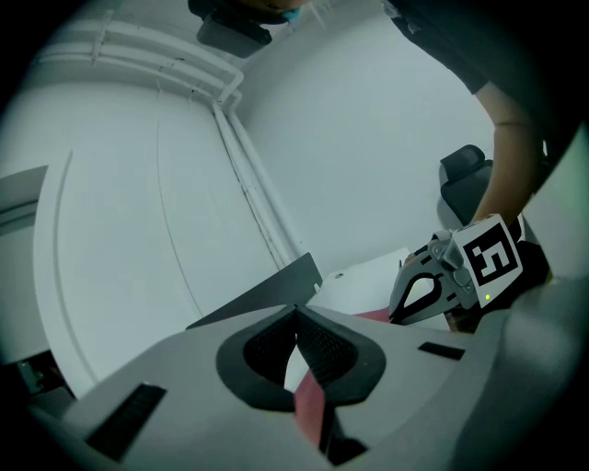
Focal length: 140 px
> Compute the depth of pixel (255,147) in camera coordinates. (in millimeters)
1172 mm
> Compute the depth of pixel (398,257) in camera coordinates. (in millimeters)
719 mm
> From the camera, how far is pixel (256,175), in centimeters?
106.8 cm
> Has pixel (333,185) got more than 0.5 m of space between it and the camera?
yep
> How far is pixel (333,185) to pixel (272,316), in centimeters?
99.6 cm
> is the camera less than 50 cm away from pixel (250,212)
nope
